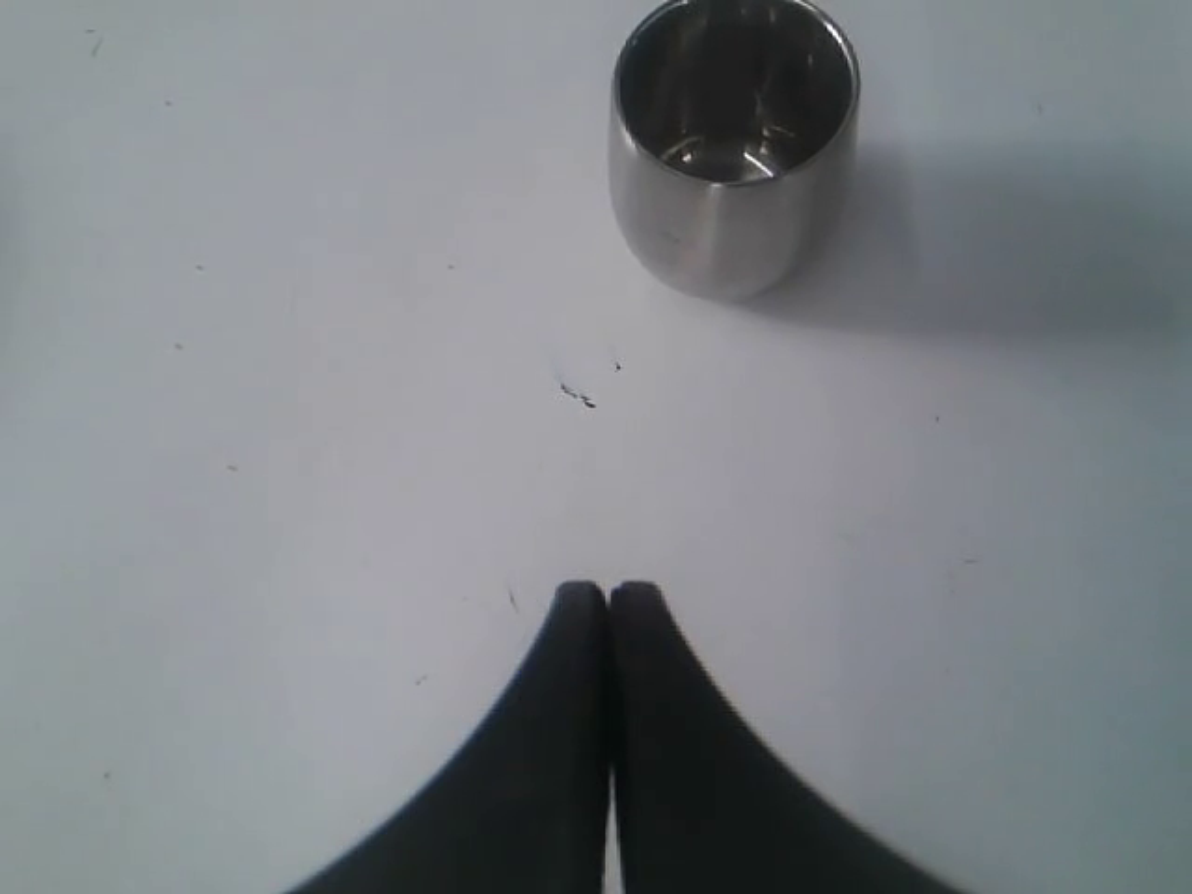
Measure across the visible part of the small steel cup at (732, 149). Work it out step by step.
Physical size ≈ 6.8 cm
Edges: (609, 149), (853, 149)
Apparent size = 853 - 609 = 244 px
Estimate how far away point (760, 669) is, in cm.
26.9
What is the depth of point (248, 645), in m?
0.28
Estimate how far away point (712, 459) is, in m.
0.30
